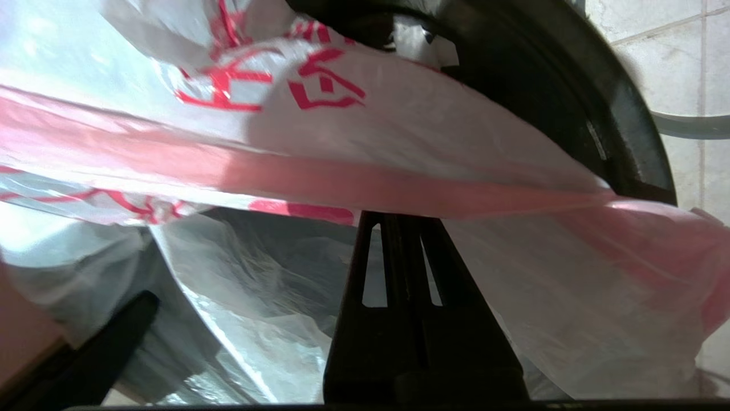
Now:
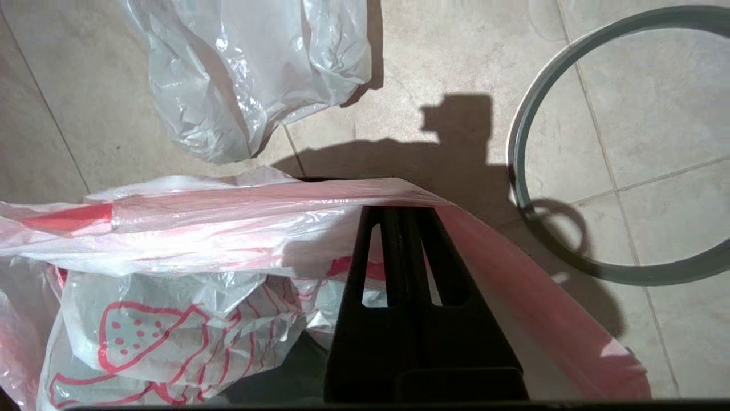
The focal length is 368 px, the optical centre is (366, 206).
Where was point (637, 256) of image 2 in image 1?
[704, 104]
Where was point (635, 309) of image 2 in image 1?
[682, 167]
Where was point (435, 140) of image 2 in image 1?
out of view
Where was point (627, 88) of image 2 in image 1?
out of view
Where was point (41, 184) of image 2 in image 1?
out of view
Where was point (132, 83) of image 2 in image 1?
out of view
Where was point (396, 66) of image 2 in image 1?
out of view
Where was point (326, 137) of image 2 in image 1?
out of view
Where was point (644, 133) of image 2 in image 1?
out of view
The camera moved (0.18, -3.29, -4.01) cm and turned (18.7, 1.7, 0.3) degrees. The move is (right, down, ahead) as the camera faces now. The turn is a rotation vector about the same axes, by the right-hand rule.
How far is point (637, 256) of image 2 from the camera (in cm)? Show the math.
Same point in image 1: (704, 104)
Lens distortion: small
Corrected for the turn = (704, 104) rotated by (-18.7, -1.7, -0.3) degrees = (673, 226)
Shift in x = 673 - 637 = 36 px
Pixels from centre = 673 - 366 = 307 px
Depth = (focal length × move right - pixels from centre × move ahead) / shift = (368 × 0.18 - 307 × (-4.01)) / 36 = (66.24 - (-1231.07)) / 36 = 1297.31 / 36 = 36.0 cm
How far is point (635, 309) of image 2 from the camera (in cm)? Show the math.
Same point in image 1: (682, 167)
Lens distortion: small
Corrected for the turn = (682, 167) rotated by (-18.7, -1.7, -0.3) degrees = (669, 286)
Shift in x = 669 - 635 = 34 px
Pixels from centre = 669 - 366 = 303 px
Depth = (focal length × move right - pixels from centre × move ahead) / shift = (368 × 0.18 - 303 × (-4.01)) / 34 = (66.24 - (-1215.03)) / 34 = 1281.27 / 34 = 37.7 cm
